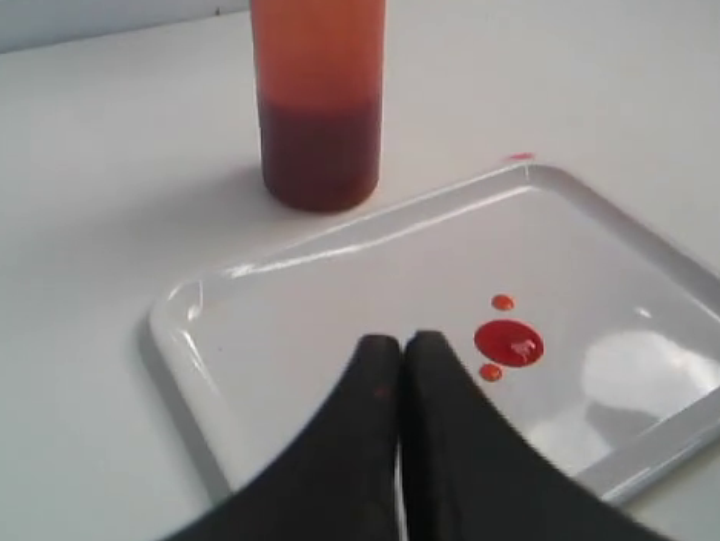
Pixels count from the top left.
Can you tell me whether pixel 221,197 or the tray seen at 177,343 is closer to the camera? The tray seen at 177,343.
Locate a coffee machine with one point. Not found.
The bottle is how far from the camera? 36.0 centimetres.
